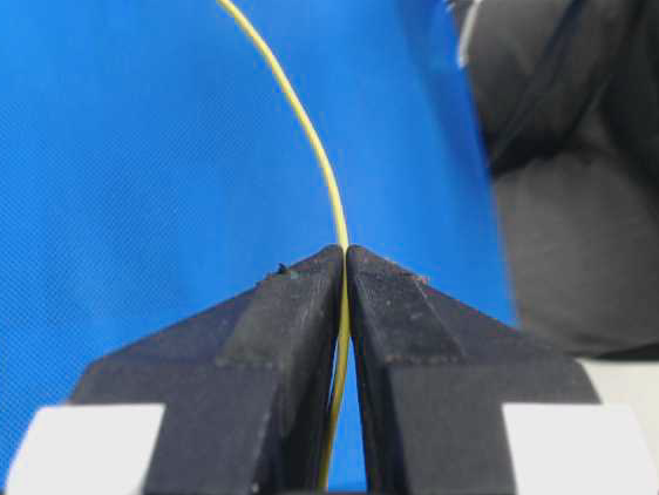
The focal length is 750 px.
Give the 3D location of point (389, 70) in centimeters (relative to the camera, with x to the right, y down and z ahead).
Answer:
(2.5, -7.3, 30.5)

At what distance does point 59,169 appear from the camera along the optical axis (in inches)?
9.58

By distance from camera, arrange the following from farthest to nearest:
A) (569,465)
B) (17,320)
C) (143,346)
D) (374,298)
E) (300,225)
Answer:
1. (300,225)
2. (17,320)
3. (374,298)
4. (143,346)
5. (569,465)

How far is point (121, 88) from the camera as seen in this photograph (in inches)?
10.17

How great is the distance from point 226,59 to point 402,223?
0.091m

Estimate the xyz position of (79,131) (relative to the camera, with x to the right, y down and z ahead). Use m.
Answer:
(-0.084, -0.039, 0.249)

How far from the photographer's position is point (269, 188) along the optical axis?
0.271 m

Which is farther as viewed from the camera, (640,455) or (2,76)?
(2,76)

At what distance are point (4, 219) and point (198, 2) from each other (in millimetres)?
106

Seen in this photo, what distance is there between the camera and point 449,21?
32.7 cm

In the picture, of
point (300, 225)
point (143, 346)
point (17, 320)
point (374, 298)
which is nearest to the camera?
point (143, 346)

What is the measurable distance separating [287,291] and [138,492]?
0.053 m

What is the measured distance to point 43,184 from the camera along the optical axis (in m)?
0.240

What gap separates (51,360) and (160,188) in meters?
0.068

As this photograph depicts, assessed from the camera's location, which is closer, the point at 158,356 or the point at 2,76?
the point at 158,356

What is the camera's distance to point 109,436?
0.068m

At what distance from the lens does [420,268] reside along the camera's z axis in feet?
0.956

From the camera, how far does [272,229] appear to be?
0.268m

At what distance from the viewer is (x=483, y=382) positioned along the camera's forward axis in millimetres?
74

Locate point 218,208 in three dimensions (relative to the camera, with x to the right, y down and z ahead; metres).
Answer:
(-0.039, -0.014, 0.263)
